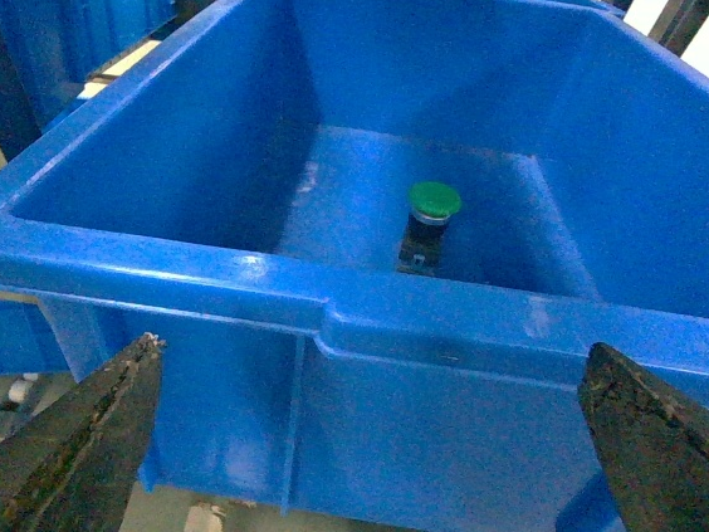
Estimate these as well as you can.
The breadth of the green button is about 4 cm.
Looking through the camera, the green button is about 36 cm away.
